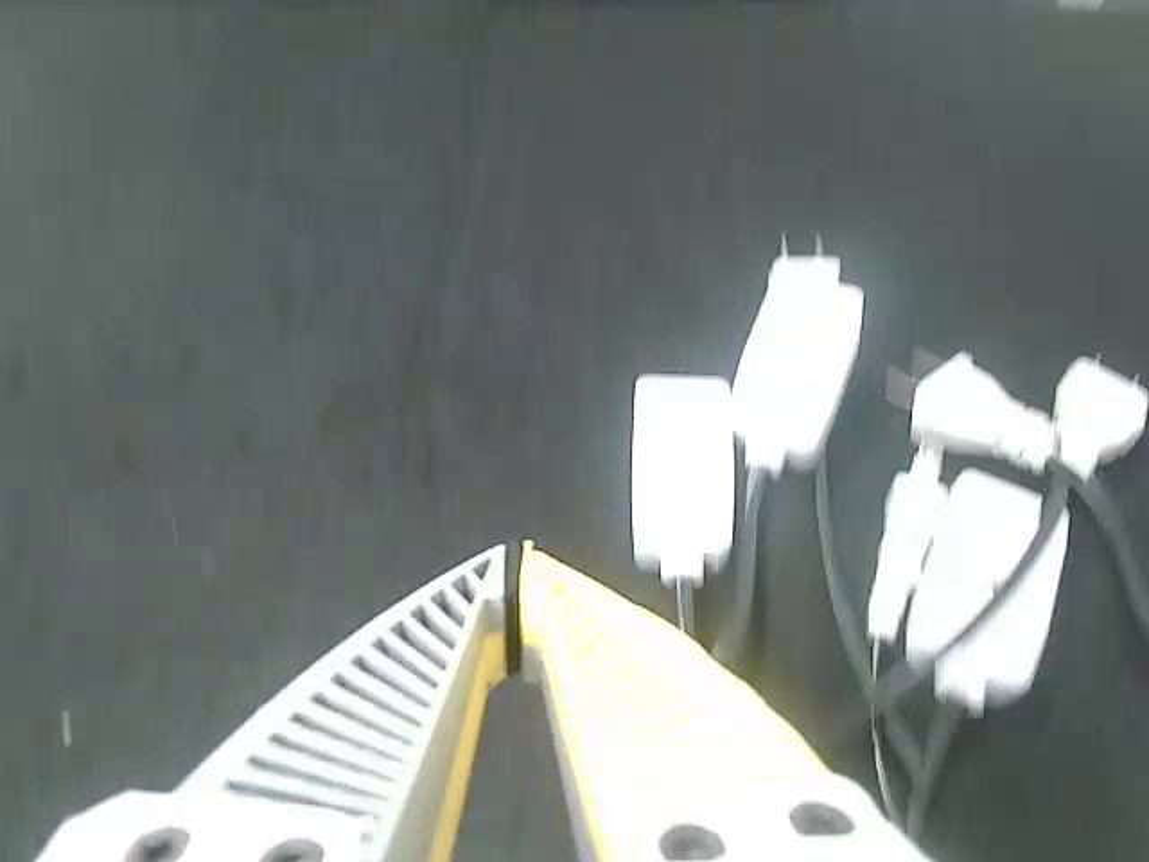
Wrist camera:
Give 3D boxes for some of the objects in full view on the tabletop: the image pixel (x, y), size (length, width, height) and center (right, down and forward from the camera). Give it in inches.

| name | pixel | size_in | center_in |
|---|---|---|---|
| gray cable | [896, 683] | [4.0, 0.4, 0.9] | [4.6, 1.6, 9.1] |
| white power plug | [918, 496] | [2.2, 0.6, 0.8] | [3.7, 1.3, 9.4] |
| white power adapter | [683, 437] | [3.0, 1.2, 0.8] | [1.3, 0.4, 9.9] |
| white power adapter | [798, 358] | [4.0, 1.3, 1.0] | [3.0, -1.1, 10.8] |

